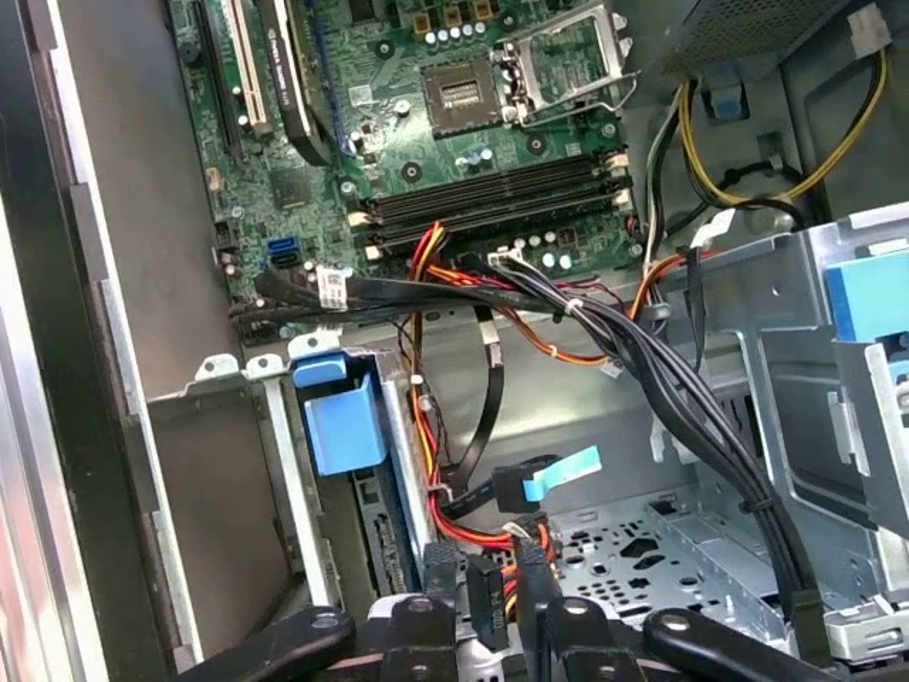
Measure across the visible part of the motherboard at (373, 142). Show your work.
Physical size ~ 24.8 cm
Opposite edges: (199, 151), (620, 130)
Size in pixels = sqrt((620 - 199)**2 + (151 - 130)**2) = 422 px
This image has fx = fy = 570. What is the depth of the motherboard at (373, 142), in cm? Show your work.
Distance from the camera = focal length * physical size / size in pixels = 570 * 24.8 / 422 = 33.5 cm
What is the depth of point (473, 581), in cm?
16.3
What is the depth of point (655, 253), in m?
0.32
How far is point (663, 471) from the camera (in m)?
0.35
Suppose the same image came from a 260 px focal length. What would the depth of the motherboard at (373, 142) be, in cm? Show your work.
Distance from the camera = focal length * physical size / size in pixels = 260 * 24.8 / 422 = 15.3 cm
